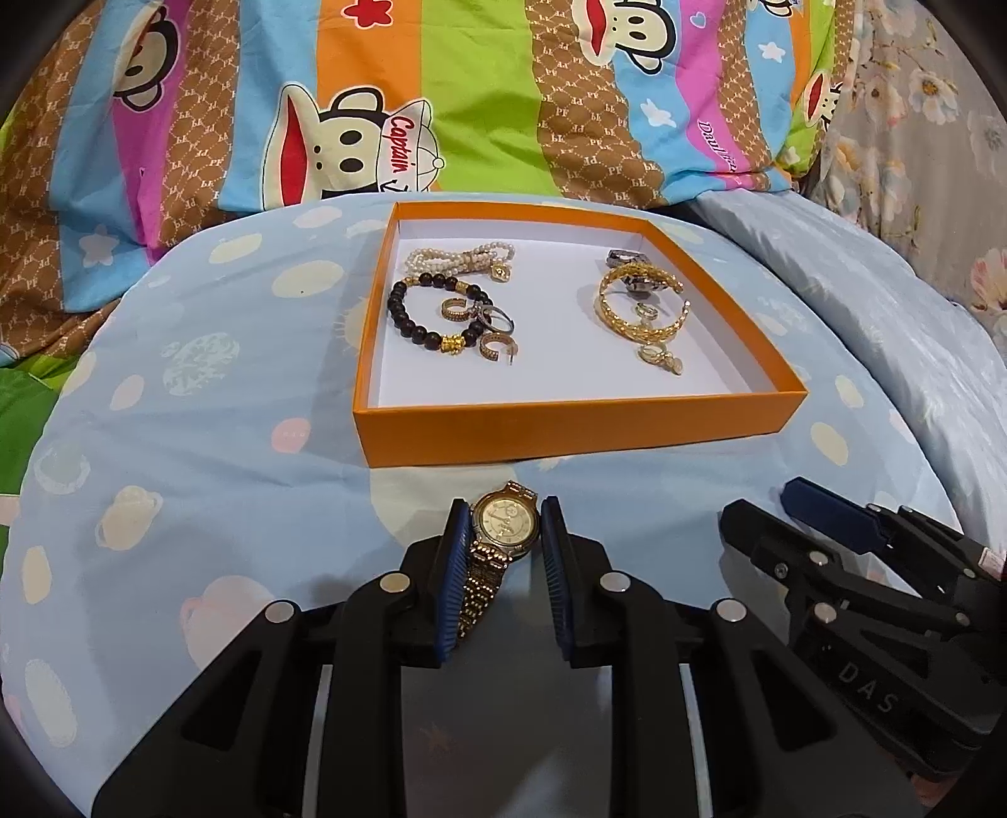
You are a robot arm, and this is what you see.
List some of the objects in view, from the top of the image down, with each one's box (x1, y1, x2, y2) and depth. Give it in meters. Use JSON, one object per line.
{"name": "orange box", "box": [353, 199, 807, 468], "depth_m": 0.182}
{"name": "pearl bracelet", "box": [405, 241, 515, 282], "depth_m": 0.240}
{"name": "silver ring", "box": [606, 249, 650, 269], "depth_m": 0.267}
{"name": "gold bracelet", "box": [596, 262, 690, 345], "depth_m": 0.207}
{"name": "black bead bracelet", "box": [386, 272, 493, 354], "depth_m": 0.184}
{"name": "silver ring", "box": [621, 274, 669, 294], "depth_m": 0.241}
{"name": "silver ring", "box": [474, 304, 515, 335], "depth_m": 0.202}
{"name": "gold earring", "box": [637, 342, 684, 375], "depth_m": 0.202}

